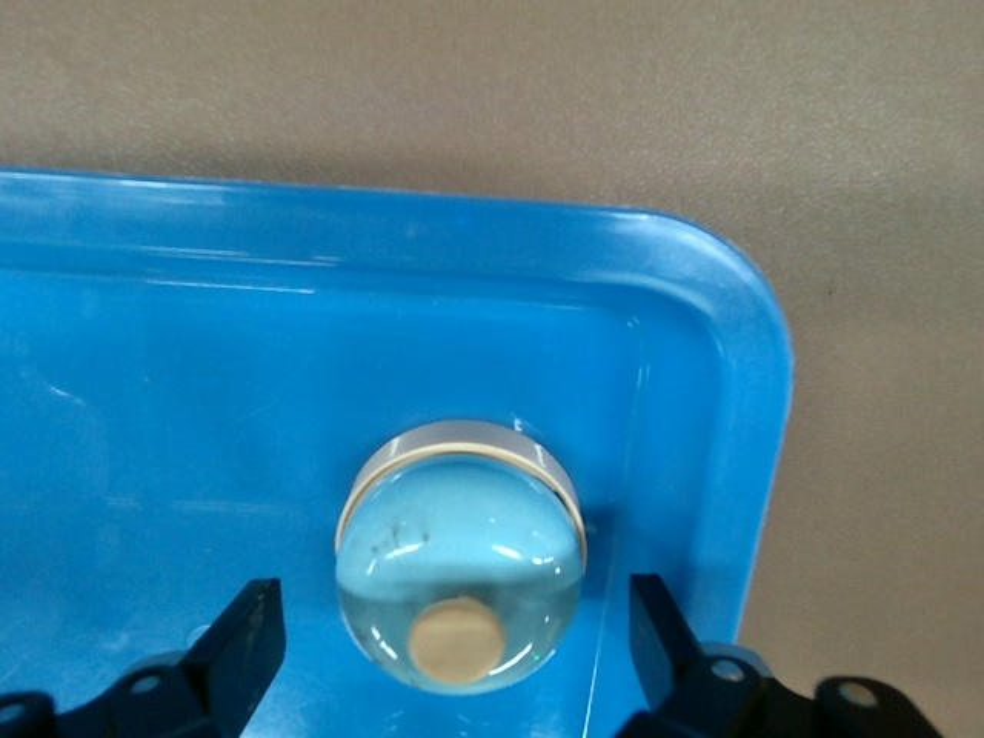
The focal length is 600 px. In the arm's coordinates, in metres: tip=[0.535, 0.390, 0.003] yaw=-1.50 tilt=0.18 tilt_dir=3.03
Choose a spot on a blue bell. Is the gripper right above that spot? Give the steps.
Blue bell: at (460, 558)
Where the gripper would land: (456, 587)
Error right in the picture ≈ 0.005 m
Error up in the picture ≈ 0.031 m
Picture right, in the arm's axes = (cos(yaw), sin(yaw)) = (cos(-1.50), sin(-1.50)) = (0.071, -0.997)
Picture up, in the arm's axes = (-sin(yaw), cos(yaw)) = (0.997, 0.071)
Move = error right × picture right + error up × picture up = 0.005 × (0.071, -0.997) + 0.031 × (0.997, 0.071) = (0.031, -0.003) m
Goal = tip + move = (0.535, 0.390) + (0.031, -0.003) = (0.566, 0.387) m
Distance to move = √(0.031² + (-0.003)²) = 0.031 m
Lined up (within 0.02 m)? 0.031 ≥ 0.02, so no
